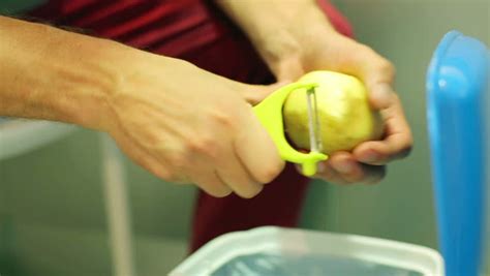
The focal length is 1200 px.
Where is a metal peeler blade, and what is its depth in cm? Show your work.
Location: (313, 121)
Opposite edges: (310, 88), (316, 151)
Apparent size = √((316 - 310)² + (151 - 88)²) = 63 px
Actual size ≈ 4.8 cm
Depth = focal length · actual size / apparent size = 1200 · 4.8 / 63 = 91.4 cm
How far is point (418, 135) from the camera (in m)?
1.215
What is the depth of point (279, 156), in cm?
86.9
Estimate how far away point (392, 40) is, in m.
1.201
